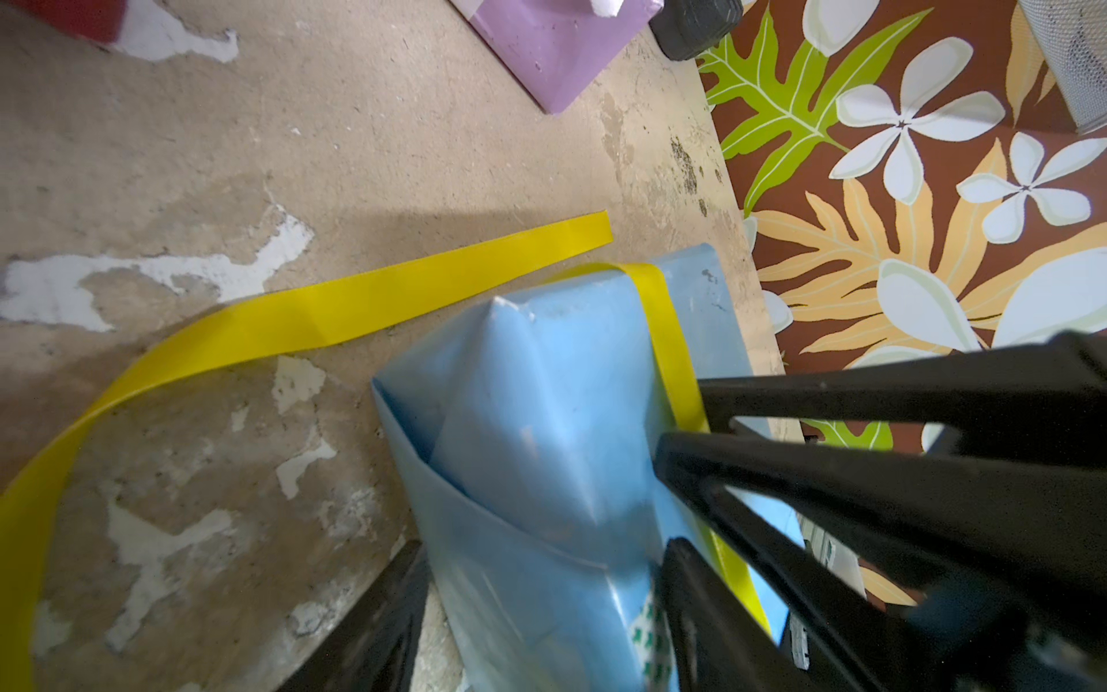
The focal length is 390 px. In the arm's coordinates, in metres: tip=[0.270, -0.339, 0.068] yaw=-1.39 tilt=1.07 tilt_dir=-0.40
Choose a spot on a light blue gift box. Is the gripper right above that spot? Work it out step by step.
Light blue gift box: pixel (524, 407)
Going straight down, the gripper lands at: (551, 562)
Offset right in the image ≈ -0.022 m
Offset up in the image ≈ 0.030 m
Image right, in the arm's axes = (cos(yaw), sin(yaw)) = (cos(-1.39), sin(-1.39)) = (0.180, -0.984)
Image up, in the arm's axes = (-sin(yaw), cos(yaw)) = (0.984, 0.180)
Move = offset right × image right + offset up × image up = -0.022 × (0.180, -0.984) + 0.030 × (0.984, 0.180) = (0.026, 0.027) m
Goal = tip + move = (0.270, -0.339) + (0.026, 0.027) = (0.296, -0.312) m
Distance to move = √(0.026² + 0.027²) = 0.037 m
Lined up (within 0.02 m)? 0.037 ≥ 0.02, so no
